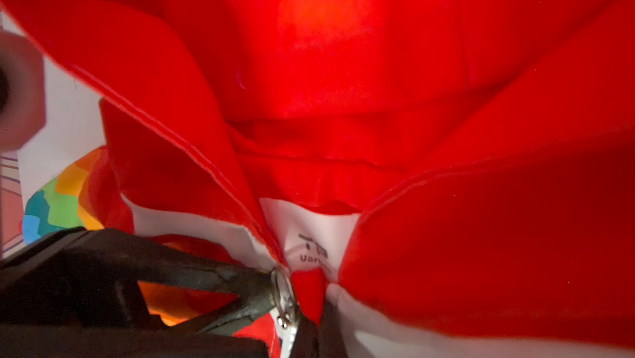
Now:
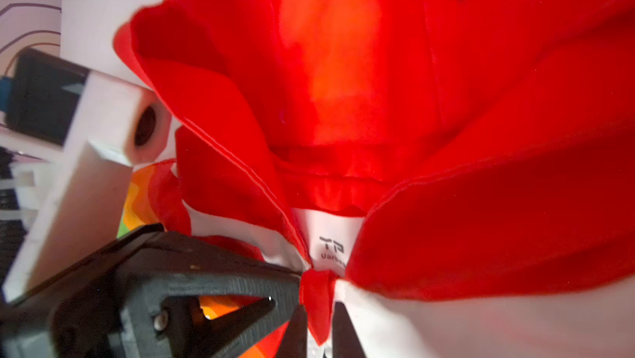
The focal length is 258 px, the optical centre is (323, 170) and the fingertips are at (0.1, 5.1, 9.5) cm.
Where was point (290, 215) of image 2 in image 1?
[256, 208]
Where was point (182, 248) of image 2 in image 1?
[113, 253]
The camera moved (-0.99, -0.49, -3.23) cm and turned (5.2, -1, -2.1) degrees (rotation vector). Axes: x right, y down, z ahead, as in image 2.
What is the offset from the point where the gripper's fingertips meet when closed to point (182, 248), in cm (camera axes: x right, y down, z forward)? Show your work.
In image 1: (113, 253)
Lens distortion: small
Without the rotation = (113, 253) rotated by (-5.2, 1, 2.1) degrees = (110, 270)
Parallax in x = 110 - 182 = -72 px
Pixels from centre = 110 - 323 = -213 px
Depth = (focal length * move right - pixels from centre * move ahead) / parallax = (258 * (-0.99) - (-213) * (-3.23)) / (-72) = (-255.42 - 687.99) / (-72) = -943.41 / (-72) = 13.1 cm
Right of the camera ~ -7.1 cm
Down from the camera ~ 3.7 cm
Offset = (right, down, depth) - fingertips = (-7.1, 3.7, 13.1) - (0.1, 5.1, 9.5) = (-7.2, -1.4, 3.6) cm
If I closed now, would that point be between the fingertips? no
